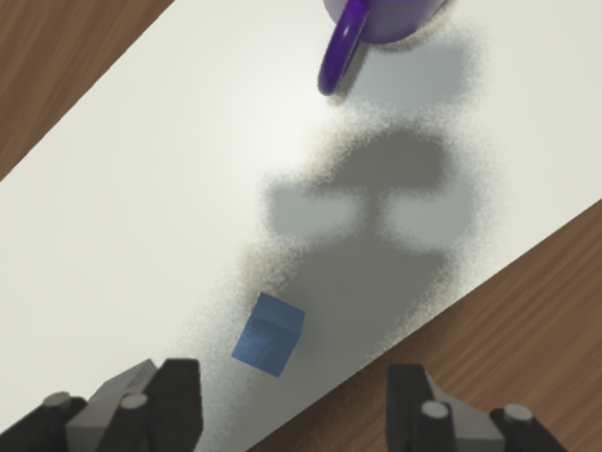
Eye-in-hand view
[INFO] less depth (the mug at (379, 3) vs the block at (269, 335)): The mug.
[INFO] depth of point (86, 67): 263mm.
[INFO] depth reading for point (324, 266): 277mm.
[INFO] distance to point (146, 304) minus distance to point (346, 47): 126mm.
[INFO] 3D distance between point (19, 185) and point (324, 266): 203mm.
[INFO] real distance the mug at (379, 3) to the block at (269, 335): 184mm.
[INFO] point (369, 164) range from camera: 259mm.
